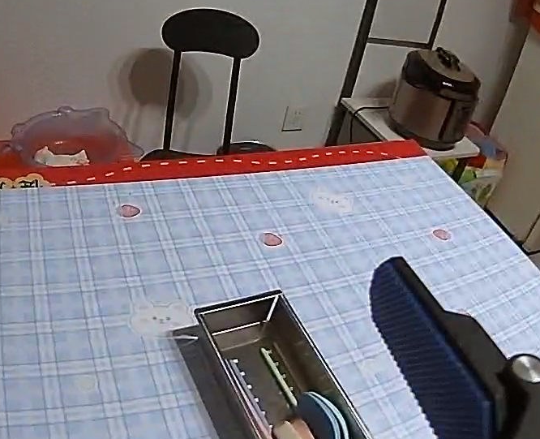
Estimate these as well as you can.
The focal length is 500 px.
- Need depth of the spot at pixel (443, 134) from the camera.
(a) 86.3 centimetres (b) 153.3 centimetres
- (b) 153.3 centimetres
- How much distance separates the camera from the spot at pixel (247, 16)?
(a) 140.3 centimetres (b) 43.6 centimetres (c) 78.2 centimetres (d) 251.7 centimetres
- (a) 140.3 centimetres
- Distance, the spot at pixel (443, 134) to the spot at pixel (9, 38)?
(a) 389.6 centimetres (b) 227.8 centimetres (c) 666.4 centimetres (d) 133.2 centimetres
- (d) 133.2 centimetres
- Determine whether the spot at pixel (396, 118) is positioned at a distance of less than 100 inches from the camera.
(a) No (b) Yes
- (b) Yes
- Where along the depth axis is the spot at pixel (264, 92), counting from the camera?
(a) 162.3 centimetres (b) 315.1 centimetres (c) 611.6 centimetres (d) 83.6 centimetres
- (a) 162.3 centimetres
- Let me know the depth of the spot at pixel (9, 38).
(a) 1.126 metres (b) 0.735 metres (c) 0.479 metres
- (a) 1.126 metres
